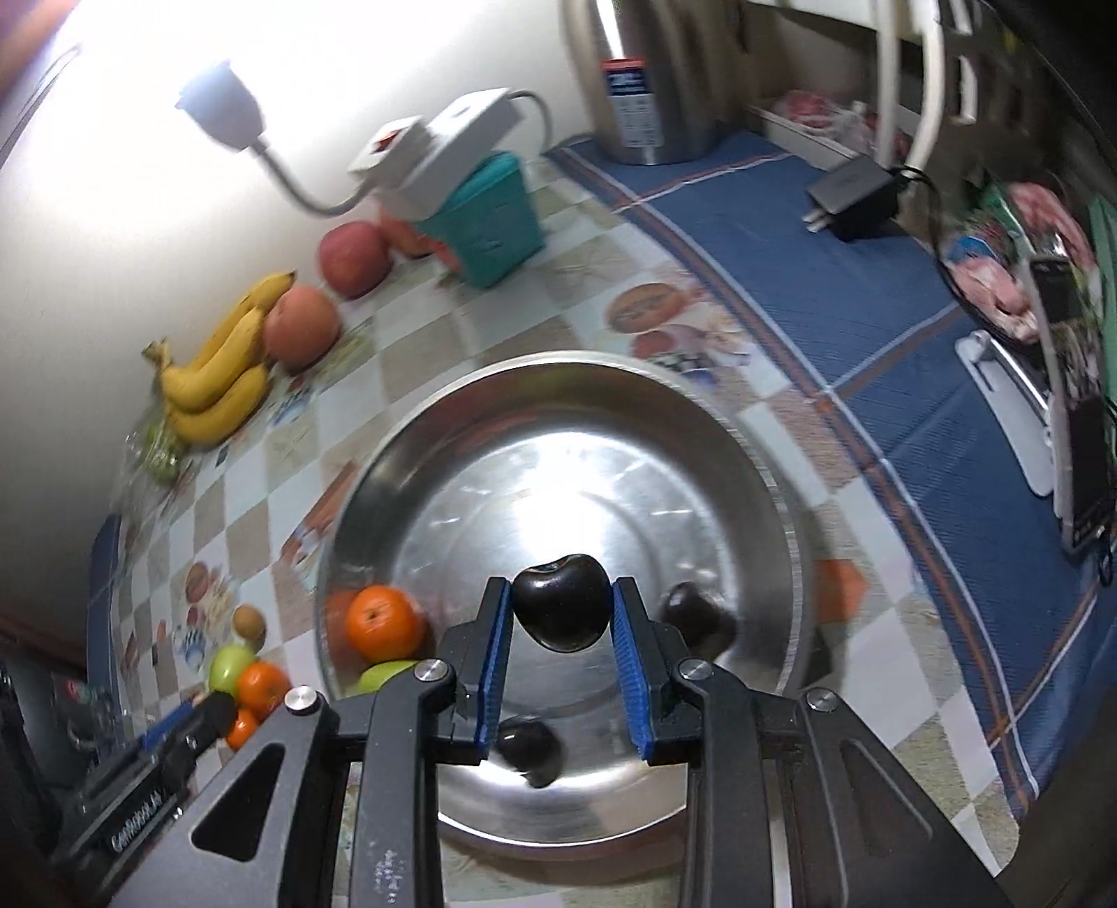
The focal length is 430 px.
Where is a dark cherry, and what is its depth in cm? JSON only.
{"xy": [560, 600], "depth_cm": 11.3}
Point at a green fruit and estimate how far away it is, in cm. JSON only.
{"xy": [234, 657], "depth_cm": 21.3}
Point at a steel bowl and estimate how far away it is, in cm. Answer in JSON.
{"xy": [537, 458], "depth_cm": 22.9}
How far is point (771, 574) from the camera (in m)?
0.155
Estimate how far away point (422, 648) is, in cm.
20.4
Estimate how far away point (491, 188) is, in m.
0.236
